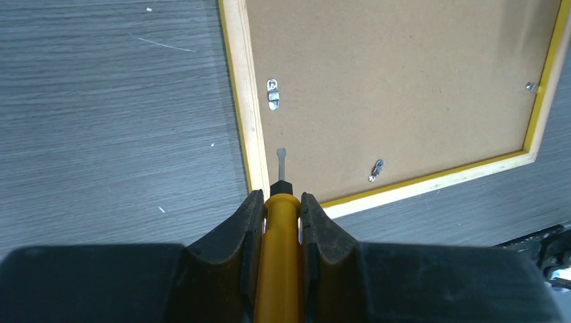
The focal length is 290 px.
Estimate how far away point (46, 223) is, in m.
0.22
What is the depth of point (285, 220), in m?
0.12
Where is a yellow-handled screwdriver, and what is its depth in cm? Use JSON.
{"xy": [278, 269], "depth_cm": 9.7}
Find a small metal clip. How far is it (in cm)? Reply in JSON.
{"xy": [273, 94], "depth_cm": 22.6}
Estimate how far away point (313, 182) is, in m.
0.27
